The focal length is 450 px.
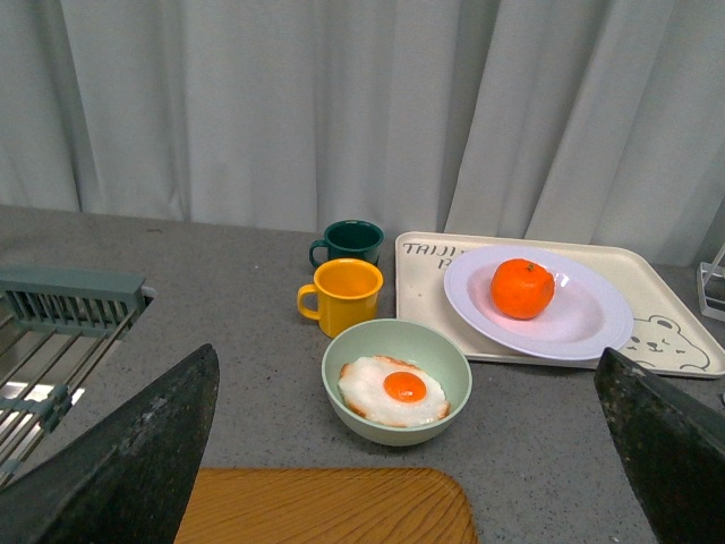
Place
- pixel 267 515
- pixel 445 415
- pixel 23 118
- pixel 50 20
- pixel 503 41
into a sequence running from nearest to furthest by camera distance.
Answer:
1. pixel 267 515
2. pixel 445 415
3. pixel 503 41
4. pixel 50 20
5. pixel 23 118

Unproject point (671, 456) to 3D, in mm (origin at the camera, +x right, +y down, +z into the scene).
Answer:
(54, 31, 77)

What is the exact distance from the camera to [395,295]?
1.923ft

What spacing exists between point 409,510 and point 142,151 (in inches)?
24.58

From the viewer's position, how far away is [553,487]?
37.9 cm

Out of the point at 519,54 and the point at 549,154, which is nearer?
the point at 519,54

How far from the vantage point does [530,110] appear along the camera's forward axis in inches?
23.96

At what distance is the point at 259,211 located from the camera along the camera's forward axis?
73.2 cm

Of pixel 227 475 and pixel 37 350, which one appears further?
pixel 37 350

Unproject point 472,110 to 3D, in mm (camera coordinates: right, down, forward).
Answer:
(153, -231, 619)

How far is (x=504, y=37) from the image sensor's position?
547 millimetres

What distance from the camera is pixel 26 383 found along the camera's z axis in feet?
1.715

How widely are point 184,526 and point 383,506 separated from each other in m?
0.147

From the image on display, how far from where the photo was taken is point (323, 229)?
74.9 cm

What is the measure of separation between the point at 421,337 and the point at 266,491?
204mm

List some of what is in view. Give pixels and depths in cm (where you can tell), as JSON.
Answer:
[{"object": "yellow mug", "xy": [340, 295]}, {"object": "green bowl", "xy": [397, 339], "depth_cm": 46.8}]

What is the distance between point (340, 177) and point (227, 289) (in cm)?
24.2

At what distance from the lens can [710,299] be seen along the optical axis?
62.4 cm
